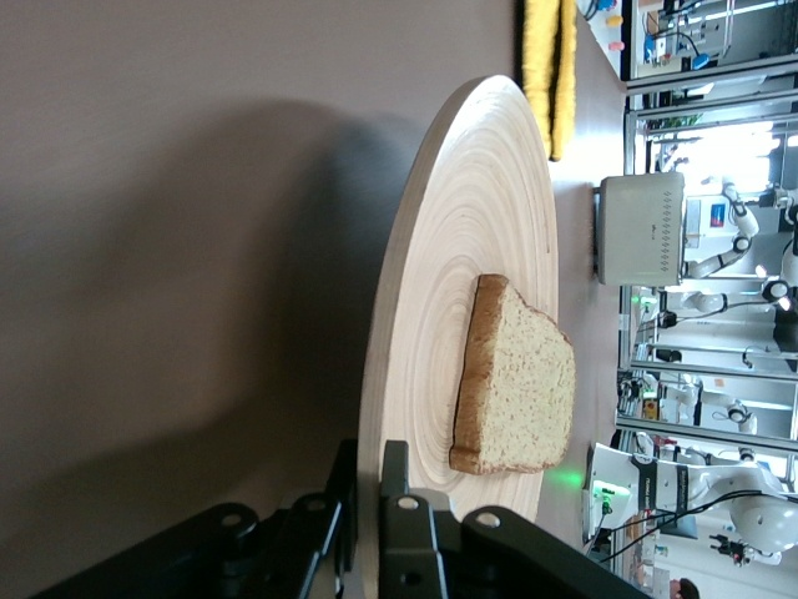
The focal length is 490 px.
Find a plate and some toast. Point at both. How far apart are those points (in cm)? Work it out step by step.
Plate: pixel (438, 250), depth: about 23.8 cm
Toast: pixel (518, 381), depth: about 29.3 cm
Offset in the image plane: about 9.0 cm
Depth offset = 29.3 - 23.8 = 5.5 cm
Straight-line distance = sqrt(offset in the image plane^2 + depth offset^2) = sqrt(9.0^2 + 5.5^2) = 10.5 cm
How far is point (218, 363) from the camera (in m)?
0.182
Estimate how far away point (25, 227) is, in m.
0.126
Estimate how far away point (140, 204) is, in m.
0.153
